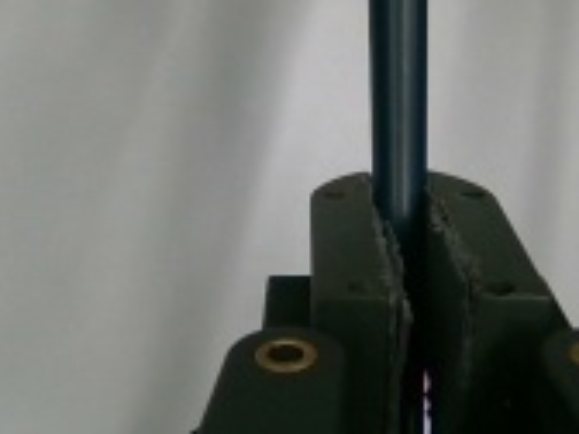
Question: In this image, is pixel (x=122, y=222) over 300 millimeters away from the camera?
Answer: no

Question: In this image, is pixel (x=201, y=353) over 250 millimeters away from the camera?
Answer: no

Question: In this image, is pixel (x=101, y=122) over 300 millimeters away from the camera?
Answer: no

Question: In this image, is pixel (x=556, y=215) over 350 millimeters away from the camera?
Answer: no

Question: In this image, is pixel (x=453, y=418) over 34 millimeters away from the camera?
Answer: yes

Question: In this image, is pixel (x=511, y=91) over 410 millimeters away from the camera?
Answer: no

